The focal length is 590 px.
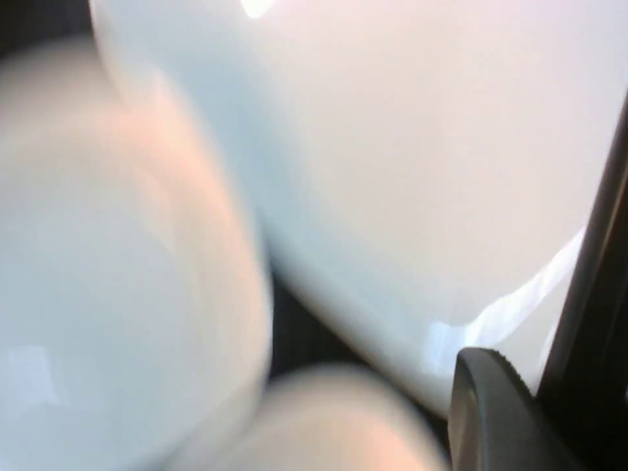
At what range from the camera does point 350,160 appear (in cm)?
26.4

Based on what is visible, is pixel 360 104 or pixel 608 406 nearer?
pixel 608 406

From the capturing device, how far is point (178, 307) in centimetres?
25.1

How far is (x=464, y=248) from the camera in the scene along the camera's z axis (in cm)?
27.4

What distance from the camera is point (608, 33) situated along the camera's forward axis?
278 millimetres

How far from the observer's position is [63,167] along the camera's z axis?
243mm

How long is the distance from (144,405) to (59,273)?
0.217ft

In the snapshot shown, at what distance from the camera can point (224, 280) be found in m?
0.25

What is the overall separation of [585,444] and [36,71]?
0.23 m

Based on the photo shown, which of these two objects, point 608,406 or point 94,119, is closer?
point 608,406

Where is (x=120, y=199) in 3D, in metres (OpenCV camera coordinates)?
(-0.081, -0.015, 0.246)

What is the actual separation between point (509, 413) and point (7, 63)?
23.2 centimetres

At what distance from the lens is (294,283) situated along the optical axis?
0.26 meters

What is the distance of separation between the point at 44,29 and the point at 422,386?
0.22 meters

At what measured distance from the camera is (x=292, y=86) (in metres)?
0.26

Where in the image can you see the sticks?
[621, 229]

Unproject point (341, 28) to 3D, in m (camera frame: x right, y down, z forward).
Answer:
(0.012, -0.090, 0.258)
